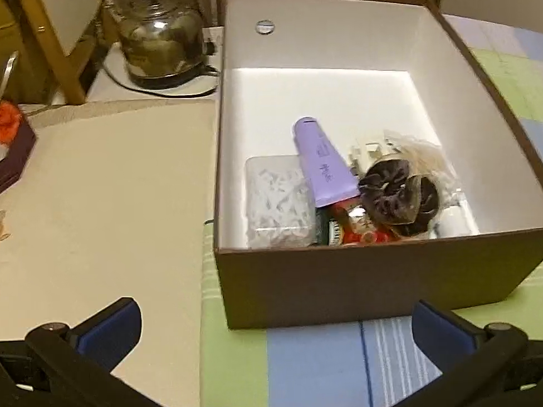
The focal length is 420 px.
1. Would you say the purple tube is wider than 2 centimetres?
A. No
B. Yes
B.
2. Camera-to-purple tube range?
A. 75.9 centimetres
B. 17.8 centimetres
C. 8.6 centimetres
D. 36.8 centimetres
D.
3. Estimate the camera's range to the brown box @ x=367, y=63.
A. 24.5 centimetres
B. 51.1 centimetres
B.
